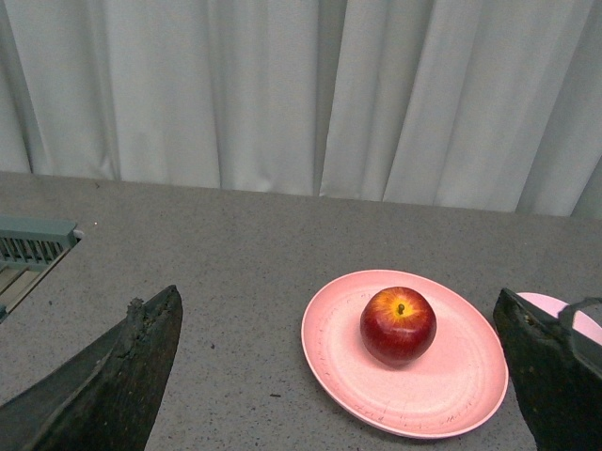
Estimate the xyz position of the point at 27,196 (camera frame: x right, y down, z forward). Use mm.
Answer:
(-509, -64, 694)

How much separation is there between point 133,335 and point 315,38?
0.622 meters

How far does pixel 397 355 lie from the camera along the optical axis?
382 mm

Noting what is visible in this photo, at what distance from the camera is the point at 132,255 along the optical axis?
56.5 cm

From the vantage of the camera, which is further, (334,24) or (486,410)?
(334,24)

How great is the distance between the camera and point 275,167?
28.67 inches

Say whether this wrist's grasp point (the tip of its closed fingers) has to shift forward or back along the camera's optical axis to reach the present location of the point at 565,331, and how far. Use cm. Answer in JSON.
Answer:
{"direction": "back", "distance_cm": 2.2}

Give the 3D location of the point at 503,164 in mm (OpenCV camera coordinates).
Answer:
(375, -123, 689)

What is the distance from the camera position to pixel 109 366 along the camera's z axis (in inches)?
2.70

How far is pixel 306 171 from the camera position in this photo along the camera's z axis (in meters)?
0.725

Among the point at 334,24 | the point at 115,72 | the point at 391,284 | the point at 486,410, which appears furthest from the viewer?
the point at 115,72

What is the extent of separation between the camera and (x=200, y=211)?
67.9cm

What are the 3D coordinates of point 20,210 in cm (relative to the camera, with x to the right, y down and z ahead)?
(-49.3, -3.6, 65.4)

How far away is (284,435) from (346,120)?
0.502 m

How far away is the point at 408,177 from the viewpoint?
0.717 metres

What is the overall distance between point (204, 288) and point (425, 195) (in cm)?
46.5

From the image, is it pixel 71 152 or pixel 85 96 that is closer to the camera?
pixel 85 96

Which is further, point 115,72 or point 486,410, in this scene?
point 115,72

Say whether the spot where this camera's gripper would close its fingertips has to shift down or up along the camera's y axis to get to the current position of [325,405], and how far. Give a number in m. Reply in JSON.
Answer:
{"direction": "down", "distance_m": 0.157}

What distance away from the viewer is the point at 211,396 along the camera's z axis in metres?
0.377

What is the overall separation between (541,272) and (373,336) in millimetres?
361

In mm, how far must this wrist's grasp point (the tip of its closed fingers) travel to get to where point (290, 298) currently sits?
410

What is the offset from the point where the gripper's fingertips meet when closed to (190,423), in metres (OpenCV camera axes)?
(-0.114, 0.164, 0.251)

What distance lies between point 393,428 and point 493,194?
0.549m

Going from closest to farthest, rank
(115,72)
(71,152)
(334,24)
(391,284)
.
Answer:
(391,284) < (334,24) < (115,72) < (71,152)

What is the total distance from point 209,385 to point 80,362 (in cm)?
34.9

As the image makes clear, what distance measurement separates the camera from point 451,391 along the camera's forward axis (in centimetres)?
39.0
